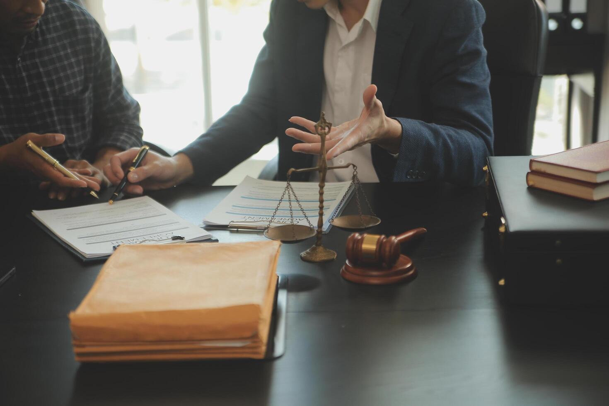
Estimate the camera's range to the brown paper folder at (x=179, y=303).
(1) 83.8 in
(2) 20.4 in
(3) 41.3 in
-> 3
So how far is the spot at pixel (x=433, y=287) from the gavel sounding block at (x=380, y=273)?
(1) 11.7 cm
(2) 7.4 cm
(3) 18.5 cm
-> 2
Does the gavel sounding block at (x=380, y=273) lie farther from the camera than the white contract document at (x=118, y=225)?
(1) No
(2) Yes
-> 1
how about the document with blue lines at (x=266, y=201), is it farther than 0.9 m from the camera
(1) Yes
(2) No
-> 1
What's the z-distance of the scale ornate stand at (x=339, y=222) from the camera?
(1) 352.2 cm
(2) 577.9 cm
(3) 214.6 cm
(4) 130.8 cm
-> 4
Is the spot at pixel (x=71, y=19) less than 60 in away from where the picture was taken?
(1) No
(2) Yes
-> 1
